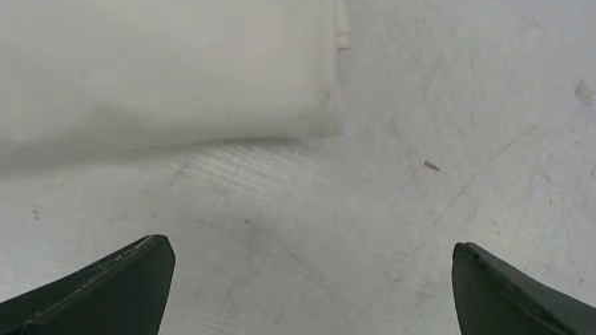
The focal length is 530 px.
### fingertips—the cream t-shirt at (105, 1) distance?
roughly 136 mm

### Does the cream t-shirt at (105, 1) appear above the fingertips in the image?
yes

